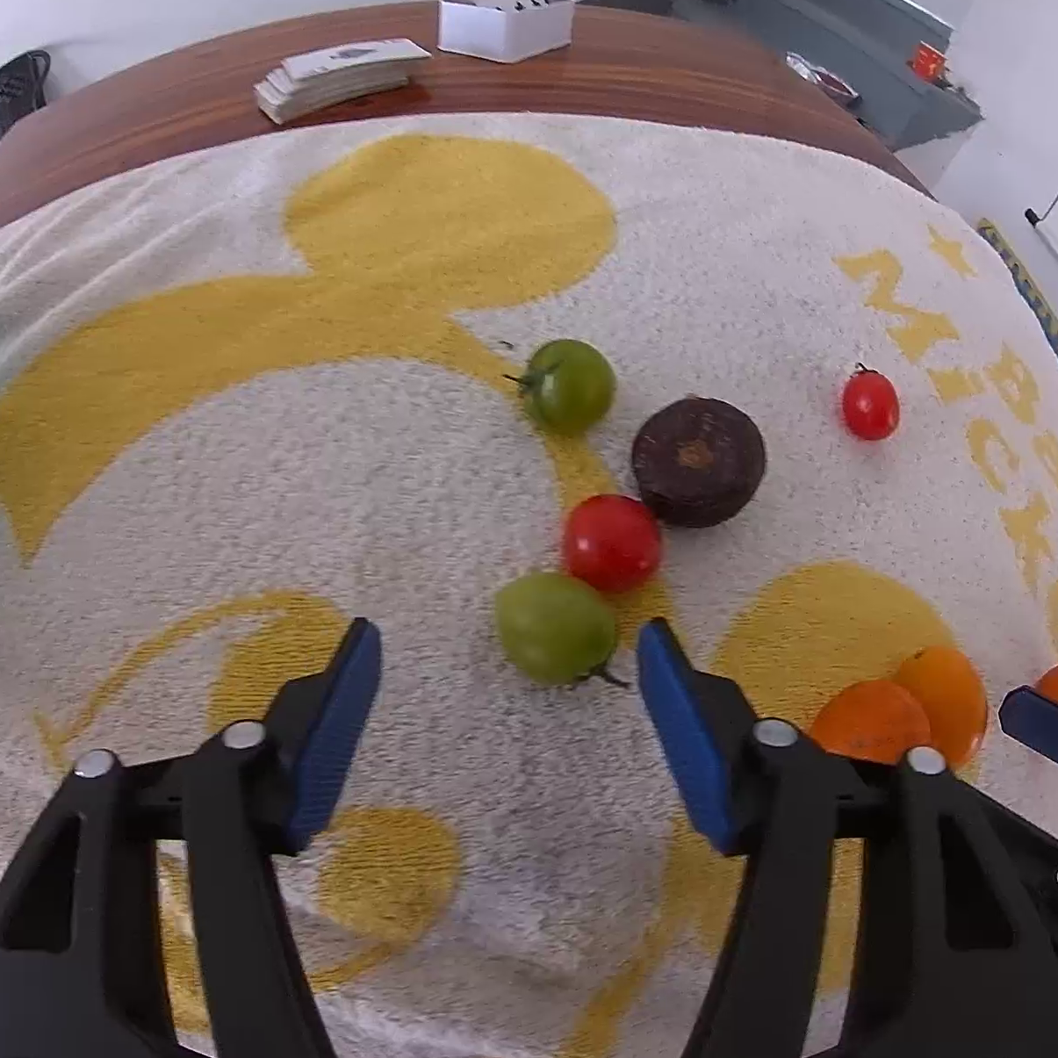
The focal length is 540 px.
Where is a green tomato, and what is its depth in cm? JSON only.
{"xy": [557, 629], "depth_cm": 12.4}
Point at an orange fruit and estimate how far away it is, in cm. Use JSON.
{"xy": [874, 721], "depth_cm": 10.9}
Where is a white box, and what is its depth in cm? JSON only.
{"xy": [513, 31], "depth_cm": 29.6}
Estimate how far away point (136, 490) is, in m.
0.15
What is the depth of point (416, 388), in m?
0.18
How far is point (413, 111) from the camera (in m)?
0.27
